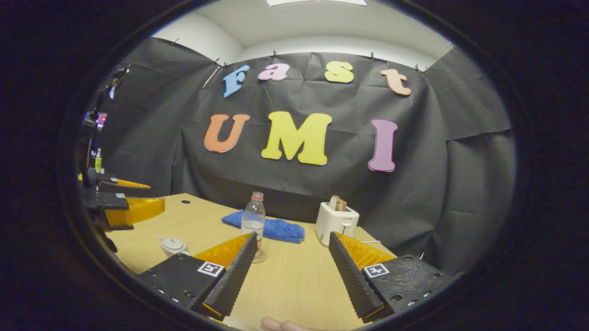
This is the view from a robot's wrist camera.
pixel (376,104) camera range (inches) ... 26.6
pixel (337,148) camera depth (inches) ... 27.8
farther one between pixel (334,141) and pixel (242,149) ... pixel (242,149)
